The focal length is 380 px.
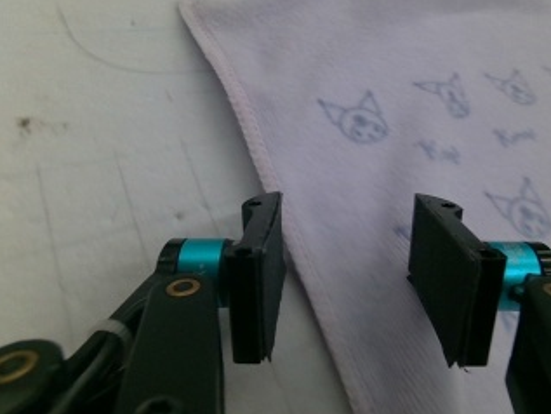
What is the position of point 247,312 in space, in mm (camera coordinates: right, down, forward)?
(-5, 20, 71)

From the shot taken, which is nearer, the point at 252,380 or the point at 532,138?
the point at 252,380

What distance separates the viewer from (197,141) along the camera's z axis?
0.127 metres

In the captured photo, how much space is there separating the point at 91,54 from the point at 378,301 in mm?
125

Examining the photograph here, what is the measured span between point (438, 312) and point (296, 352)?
3.9 cm

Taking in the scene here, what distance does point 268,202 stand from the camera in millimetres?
90

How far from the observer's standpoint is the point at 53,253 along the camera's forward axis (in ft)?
0.326

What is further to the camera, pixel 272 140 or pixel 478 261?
pixel 272 140

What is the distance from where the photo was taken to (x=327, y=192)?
0.113 m

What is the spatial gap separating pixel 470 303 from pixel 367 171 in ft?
0.212

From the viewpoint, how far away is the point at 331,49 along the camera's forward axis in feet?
0.543

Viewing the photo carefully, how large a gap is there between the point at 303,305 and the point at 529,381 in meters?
0.057

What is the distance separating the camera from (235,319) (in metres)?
0.072

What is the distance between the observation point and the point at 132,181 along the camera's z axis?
0.375 feet

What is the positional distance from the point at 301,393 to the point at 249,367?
0.015 meters

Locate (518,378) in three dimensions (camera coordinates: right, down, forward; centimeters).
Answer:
(4.5, 3.1, 6.5)

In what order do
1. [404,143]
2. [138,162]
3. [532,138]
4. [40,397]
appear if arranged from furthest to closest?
1. [532,138]
2. [404,143]
3. [138,162]
4. [40,397]

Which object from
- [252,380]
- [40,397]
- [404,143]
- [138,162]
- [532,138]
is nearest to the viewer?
[40,397]

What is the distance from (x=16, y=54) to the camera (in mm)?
129

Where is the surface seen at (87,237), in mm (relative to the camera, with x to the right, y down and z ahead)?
(-49, 8, 103)

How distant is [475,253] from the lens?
6.8cm

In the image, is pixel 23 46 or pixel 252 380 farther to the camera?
pixel 23 46

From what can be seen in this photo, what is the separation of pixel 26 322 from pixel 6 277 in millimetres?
13
